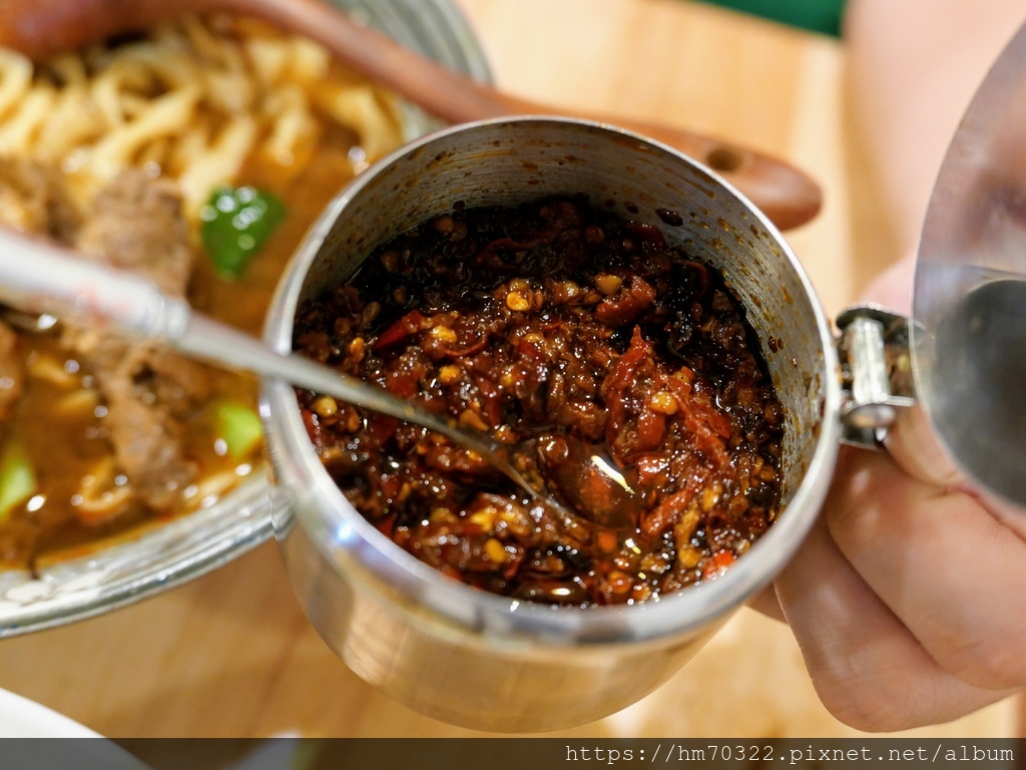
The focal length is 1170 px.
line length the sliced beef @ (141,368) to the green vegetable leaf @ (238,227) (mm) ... 38
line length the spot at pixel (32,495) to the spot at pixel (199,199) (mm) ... 69
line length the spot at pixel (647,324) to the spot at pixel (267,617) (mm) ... 82
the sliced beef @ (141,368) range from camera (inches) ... 8
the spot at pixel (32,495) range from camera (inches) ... 8
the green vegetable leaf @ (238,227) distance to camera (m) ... 0.23
